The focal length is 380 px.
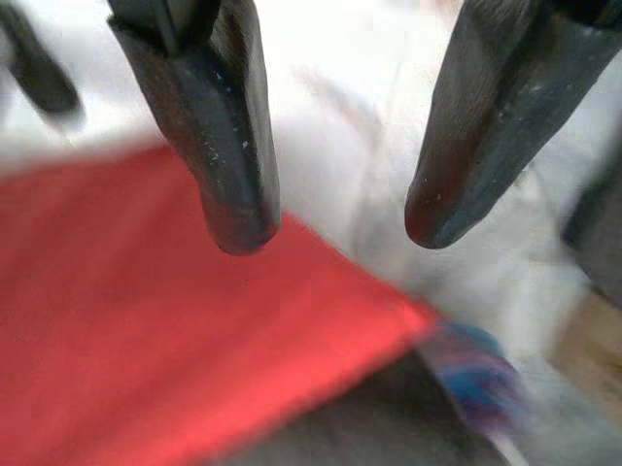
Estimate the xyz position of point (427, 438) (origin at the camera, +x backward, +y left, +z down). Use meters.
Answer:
(-0.325, -0.097, 0.172)

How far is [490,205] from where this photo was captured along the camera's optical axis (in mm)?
78

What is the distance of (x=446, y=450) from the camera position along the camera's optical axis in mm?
321

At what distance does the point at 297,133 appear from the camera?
2.259 feet

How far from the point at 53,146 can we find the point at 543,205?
96.7 centimetres

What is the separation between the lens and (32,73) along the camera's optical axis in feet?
1.862

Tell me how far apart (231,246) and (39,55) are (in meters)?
0.668

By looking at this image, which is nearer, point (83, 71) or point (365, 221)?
point (83, 71)

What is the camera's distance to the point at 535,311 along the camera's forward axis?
3.079 ft

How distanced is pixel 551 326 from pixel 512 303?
15.1cm

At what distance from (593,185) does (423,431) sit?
776mm

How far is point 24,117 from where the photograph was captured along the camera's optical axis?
1.983 ft

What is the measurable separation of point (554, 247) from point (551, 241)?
0.019 m

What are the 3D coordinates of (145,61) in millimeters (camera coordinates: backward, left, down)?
(-53, 24, -25)

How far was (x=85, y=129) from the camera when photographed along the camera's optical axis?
0.626 metres

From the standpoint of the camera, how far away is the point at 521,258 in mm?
877

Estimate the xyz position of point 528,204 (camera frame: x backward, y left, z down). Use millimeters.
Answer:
(-833, -469, -74)

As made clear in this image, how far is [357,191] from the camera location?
2.450 feet

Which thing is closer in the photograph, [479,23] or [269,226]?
[479,23]

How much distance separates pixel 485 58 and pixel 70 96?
70.1 cm

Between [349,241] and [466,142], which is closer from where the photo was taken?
[466,142]

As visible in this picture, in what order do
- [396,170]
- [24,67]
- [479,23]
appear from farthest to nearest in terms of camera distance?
[396,170] > [24,67] > [479,23]

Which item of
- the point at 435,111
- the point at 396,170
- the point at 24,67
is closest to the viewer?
the point at 435,111
